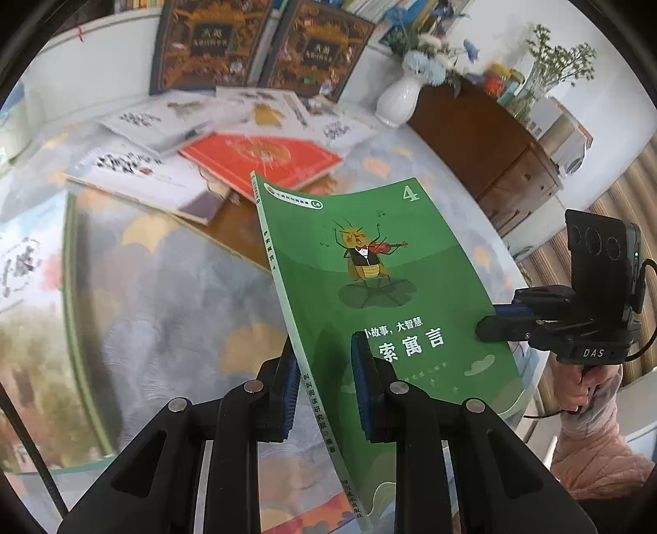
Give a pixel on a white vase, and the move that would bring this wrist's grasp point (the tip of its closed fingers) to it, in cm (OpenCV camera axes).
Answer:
(396, 101), offset (17.3, -45.8, 36.4)

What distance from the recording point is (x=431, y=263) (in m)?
0.186

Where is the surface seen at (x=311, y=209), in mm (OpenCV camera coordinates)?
(-12, -50, 190)

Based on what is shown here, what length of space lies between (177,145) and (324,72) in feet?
1.281

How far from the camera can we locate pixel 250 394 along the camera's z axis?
7.4cm

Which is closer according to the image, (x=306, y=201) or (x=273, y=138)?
(x=306, y=201)

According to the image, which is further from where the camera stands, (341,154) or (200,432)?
(341,154)

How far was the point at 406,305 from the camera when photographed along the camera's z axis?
16.9cm

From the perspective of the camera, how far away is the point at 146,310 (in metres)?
0.154

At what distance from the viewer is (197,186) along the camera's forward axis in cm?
21.5

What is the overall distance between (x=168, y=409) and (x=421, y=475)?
7.7 centimetres

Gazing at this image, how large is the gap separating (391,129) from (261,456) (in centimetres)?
67.0

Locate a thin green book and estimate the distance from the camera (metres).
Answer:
(370, 255), 0.188 metres

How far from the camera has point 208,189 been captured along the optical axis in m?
0.218

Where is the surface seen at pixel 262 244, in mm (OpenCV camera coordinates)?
(-58, -27, 222)

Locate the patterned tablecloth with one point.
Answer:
(164,308)

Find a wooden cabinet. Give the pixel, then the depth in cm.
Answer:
(493,152), 46.1 cm

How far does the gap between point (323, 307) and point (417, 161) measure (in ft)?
1.521

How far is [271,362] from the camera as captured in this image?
0.098 metres

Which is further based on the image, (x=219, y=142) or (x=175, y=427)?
(x=219, y=142)

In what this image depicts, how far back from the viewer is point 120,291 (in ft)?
0.491

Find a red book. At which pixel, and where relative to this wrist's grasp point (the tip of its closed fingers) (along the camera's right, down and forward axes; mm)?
(263, 156), offset (-74, -173, 138)
